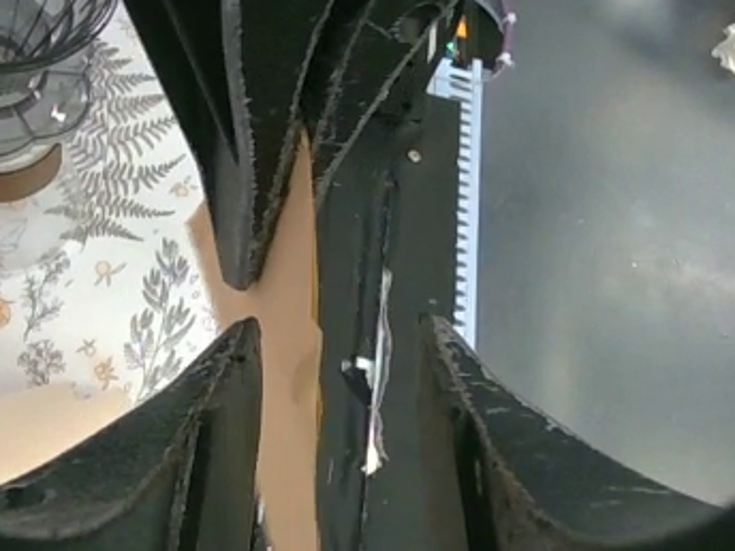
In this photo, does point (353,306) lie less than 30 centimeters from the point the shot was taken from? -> No.
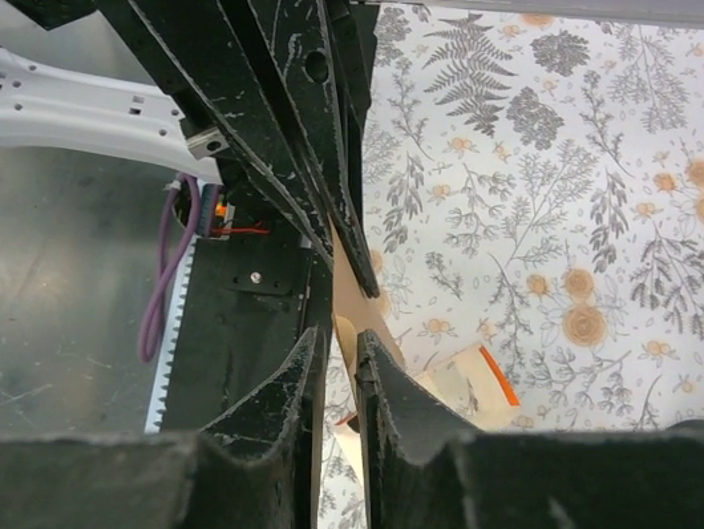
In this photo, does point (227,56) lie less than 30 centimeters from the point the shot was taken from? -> Yes.
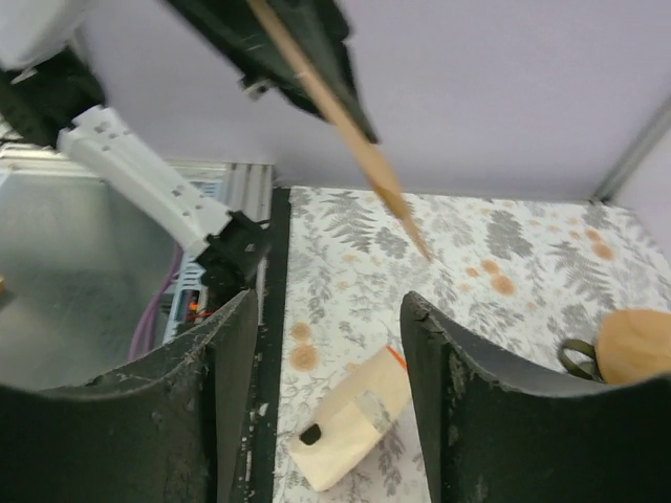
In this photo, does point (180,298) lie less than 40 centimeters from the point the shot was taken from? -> No.
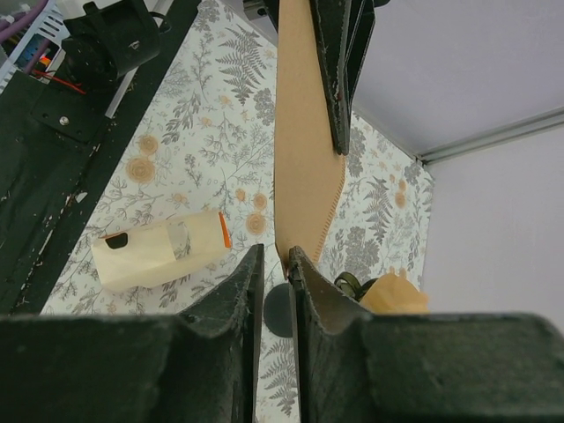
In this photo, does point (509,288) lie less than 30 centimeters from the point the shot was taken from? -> No.
